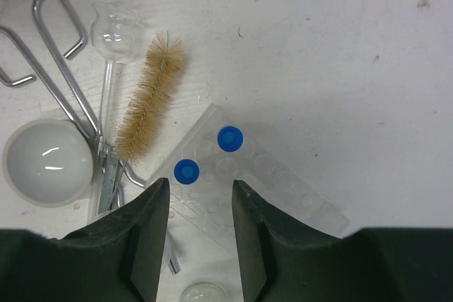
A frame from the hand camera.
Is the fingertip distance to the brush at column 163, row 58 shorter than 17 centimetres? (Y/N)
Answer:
Y
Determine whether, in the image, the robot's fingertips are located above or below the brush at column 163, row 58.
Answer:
below
